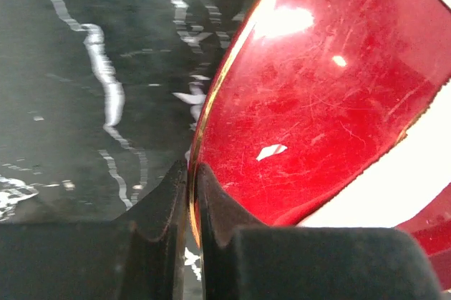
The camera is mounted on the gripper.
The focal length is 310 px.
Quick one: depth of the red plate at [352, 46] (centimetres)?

12.8 cm

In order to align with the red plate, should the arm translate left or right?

Right

